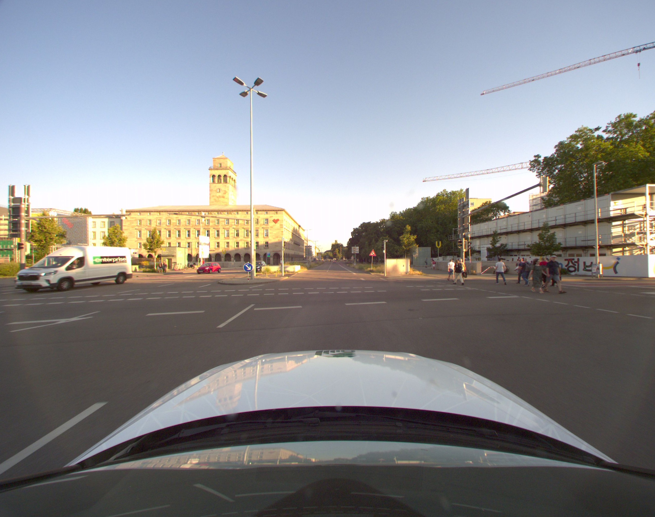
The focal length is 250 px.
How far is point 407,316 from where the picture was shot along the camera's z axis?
663cm

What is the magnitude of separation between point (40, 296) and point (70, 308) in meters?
7.11

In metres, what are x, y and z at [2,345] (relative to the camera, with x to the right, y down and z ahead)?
(-6.46, 1.70, 4.80)

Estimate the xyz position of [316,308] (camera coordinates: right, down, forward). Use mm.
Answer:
(-529, 1658, 8074)

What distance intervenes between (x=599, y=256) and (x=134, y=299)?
39535 millimetres

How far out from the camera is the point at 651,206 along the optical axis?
26.3 m

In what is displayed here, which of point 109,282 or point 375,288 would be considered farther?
point 109,282

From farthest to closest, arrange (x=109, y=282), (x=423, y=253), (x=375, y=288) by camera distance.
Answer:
(x=423, y=253) > (x=109, y=282) > (x=375, y=288)

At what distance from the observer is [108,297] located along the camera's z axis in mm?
11985

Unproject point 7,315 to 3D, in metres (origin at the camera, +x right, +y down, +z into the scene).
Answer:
(-10.54, 1.87, 7.97)

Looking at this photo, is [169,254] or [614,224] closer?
[614,224]

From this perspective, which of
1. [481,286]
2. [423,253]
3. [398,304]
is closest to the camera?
[398,304]

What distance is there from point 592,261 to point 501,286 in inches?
823

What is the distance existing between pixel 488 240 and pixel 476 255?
484 centimetres

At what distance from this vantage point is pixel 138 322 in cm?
654

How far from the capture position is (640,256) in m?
22.2

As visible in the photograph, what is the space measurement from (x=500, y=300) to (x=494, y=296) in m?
1.37

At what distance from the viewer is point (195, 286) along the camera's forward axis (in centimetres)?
1593

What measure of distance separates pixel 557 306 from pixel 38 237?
36933 millimetres

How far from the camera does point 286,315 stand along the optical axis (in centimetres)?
717

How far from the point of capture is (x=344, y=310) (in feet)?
25.1

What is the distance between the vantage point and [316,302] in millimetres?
9233

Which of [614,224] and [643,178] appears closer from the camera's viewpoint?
[614,224]
